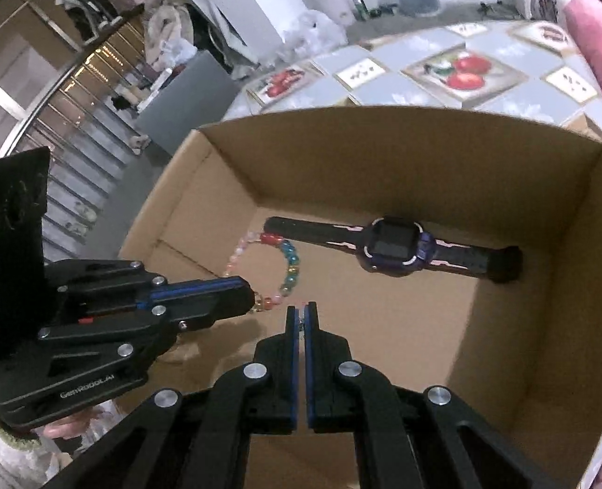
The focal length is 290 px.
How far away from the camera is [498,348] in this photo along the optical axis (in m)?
0.149

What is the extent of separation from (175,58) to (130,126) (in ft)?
3.674

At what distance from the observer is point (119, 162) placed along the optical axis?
2.073 meters

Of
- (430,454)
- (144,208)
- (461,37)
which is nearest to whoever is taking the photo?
(430,454)

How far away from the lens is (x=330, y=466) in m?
0.163

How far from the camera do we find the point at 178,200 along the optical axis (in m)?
0.235

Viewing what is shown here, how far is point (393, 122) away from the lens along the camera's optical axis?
0.462 feet

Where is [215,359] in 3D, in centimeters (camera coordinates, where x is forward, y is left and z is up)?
(24.9, 8.1, -11.0)

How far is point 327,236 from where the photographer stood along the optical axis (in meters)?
0.249

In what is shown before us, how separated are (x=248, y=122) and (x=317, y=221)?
0.360 ft

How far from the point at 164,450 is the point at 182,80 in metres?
1.595

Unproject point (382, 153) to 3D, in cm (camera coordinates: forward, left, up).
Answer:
(16.7, -5.1, 5.6)

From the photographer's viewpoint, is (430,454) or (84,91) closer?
(430,454)

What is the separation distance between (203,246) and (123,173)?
2.390m

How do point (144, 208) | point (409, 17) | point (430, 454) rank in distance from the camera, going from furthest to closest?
point (409, 17), point (144, 208), point (430, 454)

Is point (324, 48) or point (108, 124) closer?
point (324, 48)

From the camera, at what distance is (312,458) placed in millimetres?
171

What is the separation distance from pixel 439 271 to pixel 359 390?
15.1 cm

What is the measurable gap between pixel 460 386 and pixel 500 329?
0.151ft

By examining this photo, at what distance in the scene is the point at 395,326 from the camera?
192mm

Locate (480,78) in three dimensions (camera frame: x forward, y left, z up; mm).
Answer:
(250, -215, 198)

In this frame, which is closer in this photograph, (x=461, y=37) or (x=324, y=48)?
(x=461, y=37)

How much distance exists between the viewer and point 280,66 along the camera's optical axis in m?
1.487
